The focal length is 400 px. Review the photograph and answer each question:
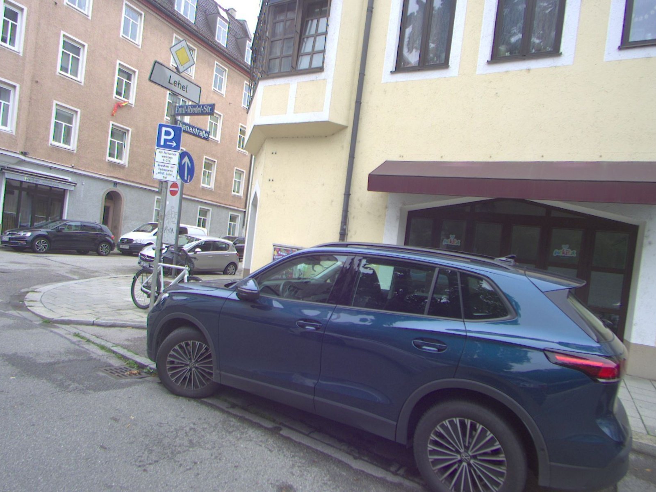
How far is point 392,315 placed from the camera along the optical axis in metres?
3.00

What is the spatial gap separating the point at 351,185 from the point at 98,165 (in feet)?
62.2

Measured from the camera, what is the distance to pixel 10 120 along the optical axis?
1792 centimetres

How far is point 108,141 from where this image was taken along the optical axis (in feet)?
73.5

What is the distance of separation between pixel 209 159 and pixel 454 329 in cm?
2916

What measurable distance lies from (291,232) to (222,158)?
2301 cm

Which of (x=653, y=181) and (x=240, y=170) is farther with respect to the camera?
(x=240, y=170)

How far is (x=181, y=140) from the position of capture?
7064 millimetres

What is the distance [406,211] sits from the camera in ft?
28.3

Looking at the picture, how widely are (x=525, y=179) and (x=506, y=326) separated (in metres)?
4.66

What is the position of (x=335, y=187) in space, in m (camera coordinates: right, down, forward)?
(0.18, -1.27, 9.11)

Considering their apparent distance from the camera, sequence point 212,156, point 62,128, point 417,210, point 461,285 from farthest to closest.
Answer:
point 212,156, point 62,128, point 417,210, point 461,285

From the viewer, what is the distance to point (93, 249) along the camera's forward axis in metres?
17.1

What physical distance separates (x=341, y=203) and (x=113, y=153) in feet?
64.7

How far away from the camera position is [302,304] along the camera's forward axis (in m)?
3.34

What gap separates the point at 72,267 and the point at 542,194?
42.2ft

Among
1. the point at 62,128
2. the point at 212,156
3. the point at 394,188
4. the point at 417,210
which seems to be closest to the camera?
the point at 394,188

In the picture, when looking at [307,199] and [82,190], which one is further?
[82,190]

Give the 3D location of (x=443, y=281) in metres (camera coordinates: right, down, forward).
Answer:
(0.82, 0.24, 2.90)

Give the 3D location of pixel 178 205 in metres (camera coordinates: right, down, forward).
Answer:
(-4.52, -1.18, 12.08)

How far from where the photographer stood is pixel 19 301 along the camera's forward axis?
7.12 metres

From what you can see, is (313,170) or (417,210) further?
(313,170)

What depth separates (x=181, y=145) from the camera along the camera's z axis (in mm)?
7078
